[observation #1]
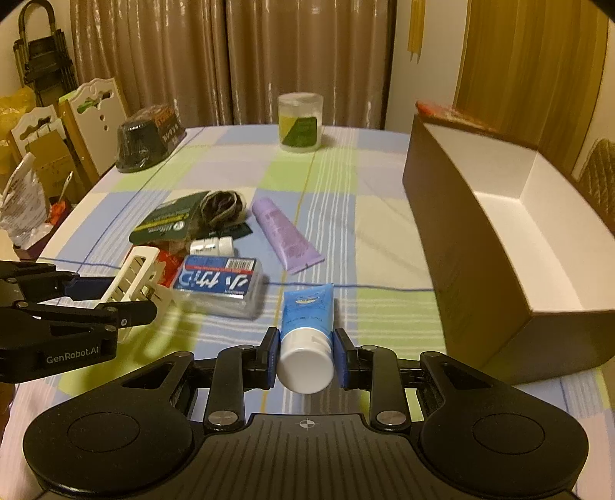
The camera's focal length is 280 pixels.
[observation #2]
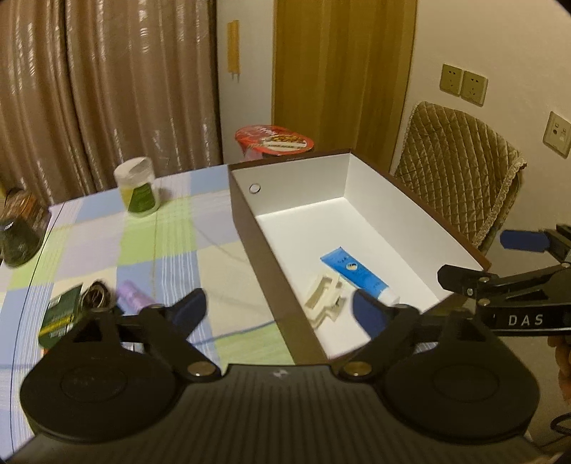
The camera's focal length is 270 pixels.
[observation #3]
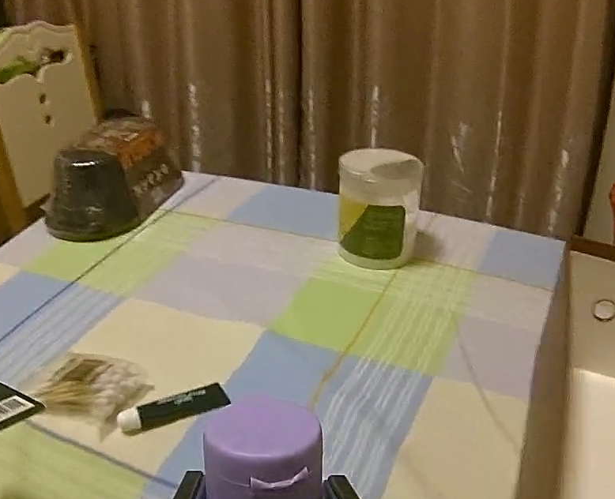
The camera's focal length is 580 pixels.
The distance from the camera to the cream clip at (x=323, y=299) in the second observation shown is 331 mm.
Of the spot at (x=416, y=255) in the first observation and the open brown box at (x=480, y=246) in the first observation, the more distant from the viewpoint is the spot at (x=416, y=255) in the first observation.
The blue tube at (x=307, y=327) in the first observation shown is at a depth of 131 mm.
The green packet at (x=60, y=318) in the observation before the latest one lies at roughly 264 mm from the camera.
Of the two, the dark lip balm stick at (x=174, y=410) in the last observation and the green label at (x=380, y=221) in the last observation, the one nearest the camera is the dark lip balm stick.
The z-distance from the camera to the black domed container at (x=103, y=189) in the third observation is 629 mm.
